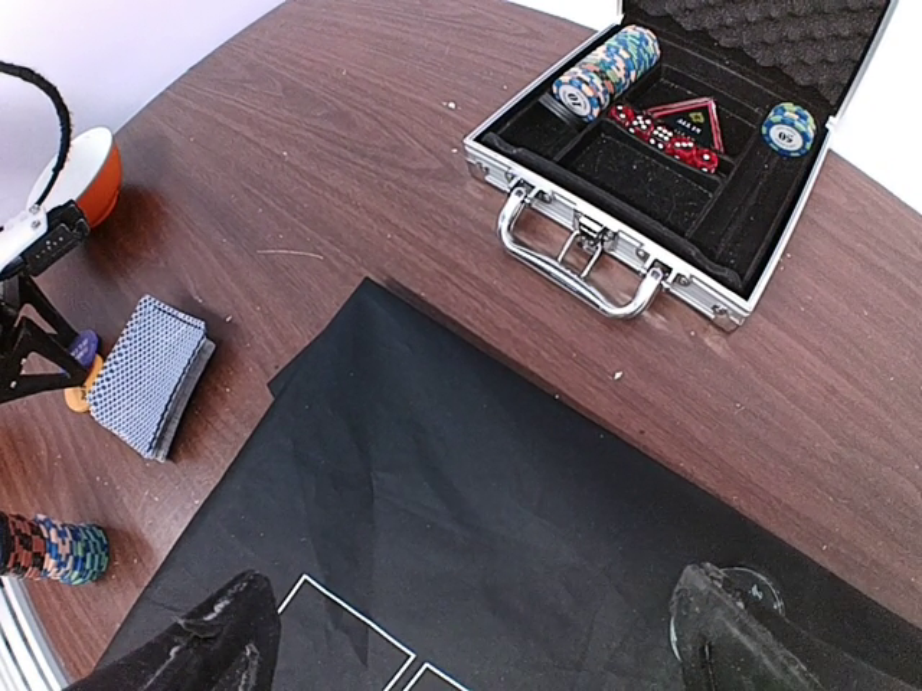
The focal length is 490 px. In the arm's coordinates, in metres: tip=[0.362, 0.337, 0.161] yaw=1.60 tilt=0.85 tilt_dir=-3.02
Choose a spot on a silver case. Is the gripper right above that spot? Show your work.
Silver case: at (597, 231)
Spot straight below the gripper: (506, 575)
Error right in the image ≈ 0.059 m
Error up in the image ≈ 0.178 m
Image right, in the arm's axes = (cos(yaw), sin(yaw)) = (cos(1.60), sin(1.60)) = (-0.029, 1.000)
Image up, in the arm's axes = (-sin(yaw), cos(yaw)) = (-1.000, -0.029)
Move = error right × image right + error up × image up = 0.059 × (-0.029, 1.000) + 0.178 × (-1.000, -0.029) = (-0.180, 0.054) m
Goal = tip + move = (0.362, 0.337) + (-0.180, 0.054) = (0.182, 0.391) m
Distance to move = √((-0.180)² + 0.054²) = 0.188 m
Lined up (within 0.02 m)? 0.188 ≥ 0.02, so no
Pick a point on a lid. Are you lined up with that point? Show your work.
Lid: at (811, 43)
Spot straight below the gripper: (506, 575)
Error right in the image ≈ 0.243 m
Error up in the image ≈ 0.304 m
Image right, in the arm's axes = (cos(yaw), sin(yaw)) = (cos(1.60), sin(1.60)) = (-0.029, 1.000)
Image up, in the arm's axes = (-sin(yaw), cos(yaw)) = (-1.000, -0.029)
Move = error right × image right + error up × image up = 0.243 × (-0.029, 1.000) + 0.304 × (-1.000, -0.029) = (-0.311, 0.234) m
Goal = tip + move = (0.362, 0.337) + (-0.311, 0.234) = (0.051, 0.571) m
Distance to move = √((-0.311)² + 0.234²) = 0.389 m
Lined up (within 0.02 m)? 0.389 ≥ 0.02, so no
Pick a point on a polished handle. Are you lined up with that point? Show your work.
Polished handle: at (574, 281)
Spot straight below the gripper: (506, 575)
Error right in the image ≈ 0.046 m
Error up in the image ≈ 0.159 m
Image right, in the arm's axes = (cos(yaw), sin(yaw)) = (cos(1.60), sin(1.60)) = (-0.029, 1.000)
Image up, in the arm's axes = (-sin(yaw), cos(yaw)) = (-1.000, -0.029)
Move = error right × image right + error up × image up = 0.046 × (-0.029, 1.000) + 0.159 × (-1.000, -0.029) = (-0.160, 0.041) m
Goal = tip + move = (0.362, 0.337) + (-0.160, 0.041) = (0.202, 0.378) m
Distance to move = √((-0.160)² + 0.041²) = 0.165 m
Lined up (within 0.02 m)? 0.165 ≥ 0.02, so no
